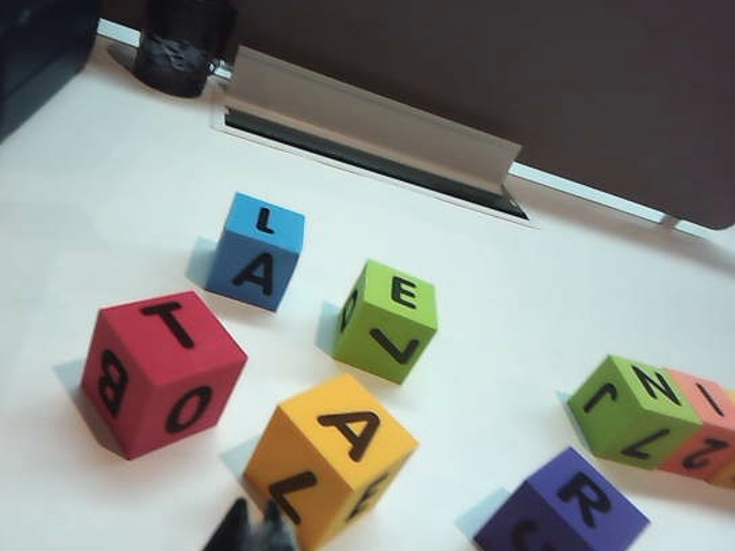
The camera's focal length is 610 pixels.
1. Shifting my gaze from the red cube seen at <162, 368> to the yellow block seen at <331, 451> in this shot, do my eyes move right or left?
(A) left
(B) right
(B)
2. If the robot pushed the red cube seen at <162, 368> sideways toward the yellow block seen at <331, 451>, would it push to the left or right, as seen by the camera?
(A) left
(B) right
(B)
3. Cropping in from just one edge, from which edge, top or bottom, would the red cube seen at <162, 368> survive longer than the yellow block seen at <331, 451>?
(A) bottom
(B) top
(A)
